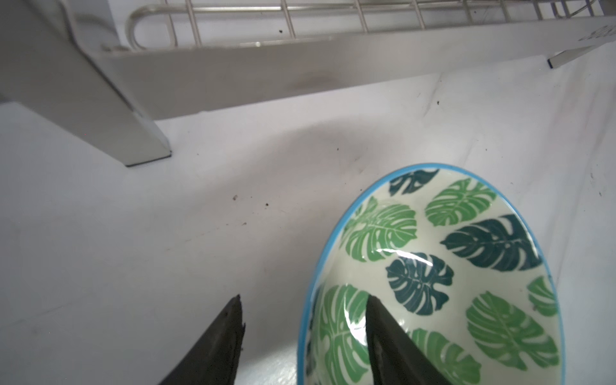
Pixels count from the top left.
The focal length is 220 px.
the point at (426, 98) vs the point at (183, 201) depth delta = 58 millimeters
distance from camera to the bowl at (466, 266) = 120 millimeters
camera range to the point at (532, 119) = 204 millimeters
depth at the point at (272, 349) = 111 millimeters
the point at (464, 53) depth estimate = 102 millimeters
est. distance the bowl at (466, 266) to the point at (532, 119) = 182 millimeters
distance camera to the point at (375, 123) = 149 millimeters
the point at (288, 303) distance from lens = 117 millimeters
